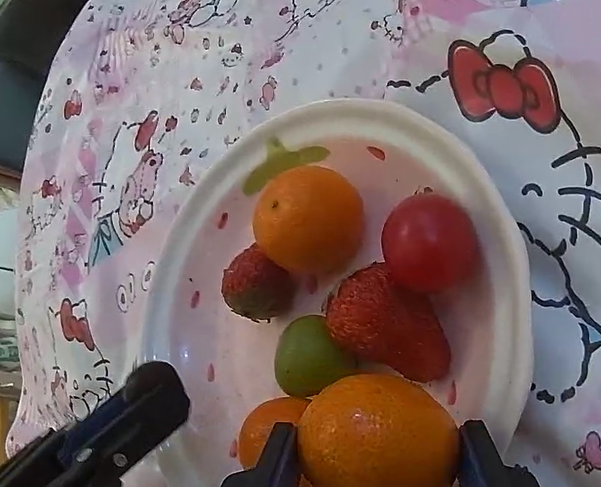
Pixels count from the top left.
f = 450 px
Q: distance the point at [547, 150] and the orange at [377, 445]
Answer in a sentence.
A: distance from the point at [547, 150] to the orange at [377, 445] is roughly 4.2 inches
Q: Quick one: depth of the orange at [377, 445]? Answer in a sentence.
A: The distance between the lens and the orange at [377, 445] is 3.9 inches.
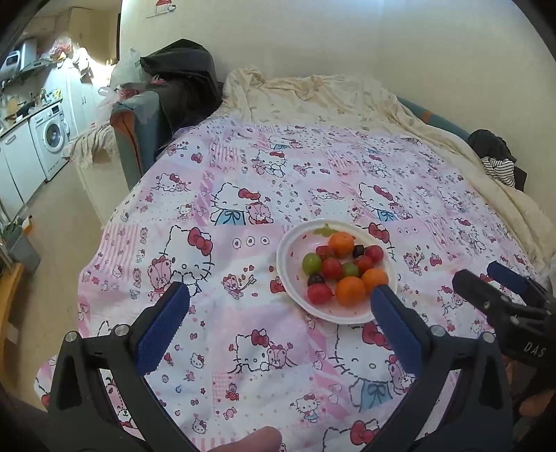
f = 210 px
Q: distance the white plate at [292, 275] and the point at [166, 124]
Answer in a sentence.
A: distance from the white plate at [292, 275] to the point at [166, 124] is roughly 20.5 inches
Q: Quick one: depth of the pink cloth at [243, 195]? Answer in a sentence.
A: The distance between the lens and the pink cloth at [243, 195] is 17.0 inches.
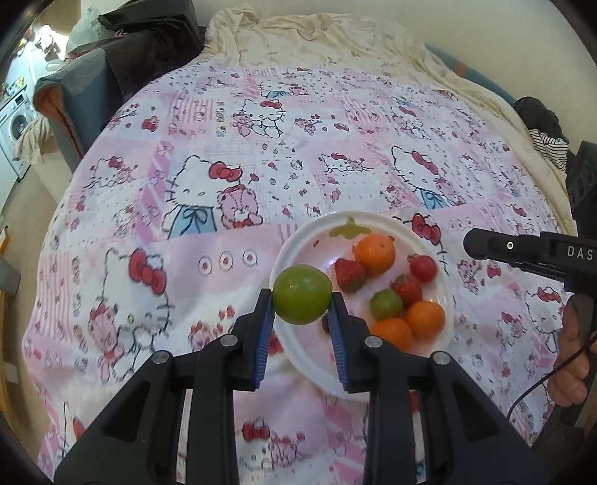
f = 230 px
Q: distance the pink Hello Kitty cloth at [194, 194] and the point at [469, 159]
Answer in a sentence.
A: distance from the pink Hello Kitty cloth at [194, 194] to the point at [469, 159] is roughly 21.5 inches
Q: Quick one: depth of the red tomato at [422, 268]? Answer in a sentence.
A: The distance between the lens and the red tomato at [422, 268] is 8.7 inches.
